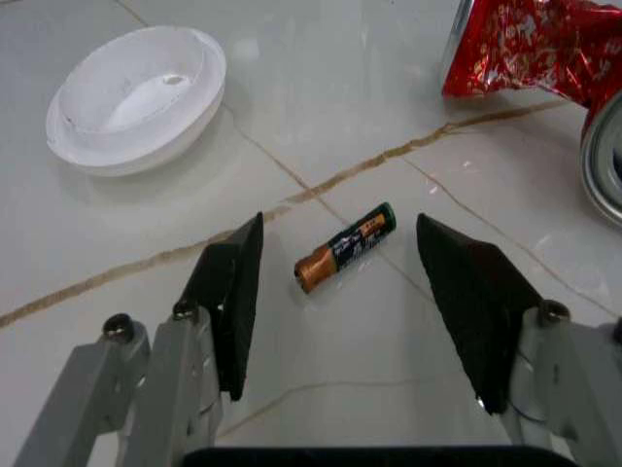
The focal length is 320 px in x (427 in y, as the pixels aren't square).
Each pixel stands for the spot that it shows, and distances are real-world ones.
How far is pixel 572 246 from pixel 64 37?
29.9cm

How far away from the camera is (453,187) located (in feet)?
0.43

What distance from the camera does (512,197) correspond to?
125 millimetres

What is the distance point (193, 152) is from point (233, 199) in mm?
33

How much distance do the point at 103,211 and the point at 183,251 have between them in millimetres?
43

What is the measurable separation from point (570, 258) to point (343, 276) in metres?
0.08

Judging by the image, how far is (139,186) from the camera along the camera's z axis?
141 millimetres

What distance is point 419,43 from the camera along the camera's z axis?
0.18 meters

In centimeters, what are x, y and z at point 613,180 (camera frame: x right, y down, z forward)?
(11.3, -1.5, 11.6)

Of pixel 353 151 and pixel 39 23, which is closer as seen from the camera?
pixel 353 151

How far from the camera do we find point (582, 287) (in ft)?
0.34

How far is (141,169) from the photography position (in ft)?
0.45

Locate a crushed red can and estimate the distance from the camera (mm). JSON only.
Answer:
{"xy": [530, 44], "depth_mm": 126}

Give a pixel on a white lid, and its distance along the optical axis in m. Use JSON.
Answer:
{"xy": [136, 96], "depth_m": 0.173}

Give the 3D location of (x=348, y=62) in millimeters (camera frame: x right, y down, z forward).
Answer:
(23, -72, 177)

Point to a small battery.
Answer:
(347, 246)

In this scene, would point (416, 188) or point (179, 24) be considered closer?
point (416, 188)

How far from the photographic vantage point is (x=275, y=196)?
0.13 metres

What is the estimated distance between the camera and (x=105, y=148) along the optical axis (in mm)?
135

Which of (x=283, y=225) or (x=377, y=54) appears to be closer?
(x=283, y=225)
